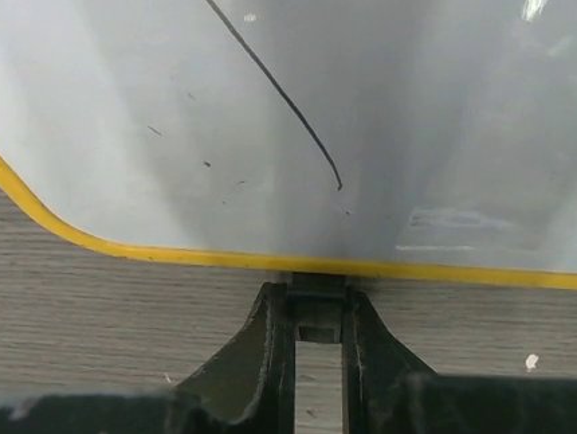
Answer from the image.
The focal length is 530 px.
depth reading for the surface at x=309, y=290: 4.9 inches.
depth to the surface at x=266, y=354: 3.7 inches.
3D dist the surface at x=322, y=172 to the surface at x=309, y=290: 1.6 inches.
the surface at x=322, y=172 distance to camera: 3.7 inches.
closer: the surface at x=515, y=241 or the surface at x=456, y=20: The surface at x=456, y=20.
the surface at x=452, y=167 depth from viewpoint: 3.5 inches.
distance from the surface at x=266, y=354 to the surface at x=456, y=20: 2.5 inches.
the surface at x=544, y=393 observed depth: 1.3 inches.
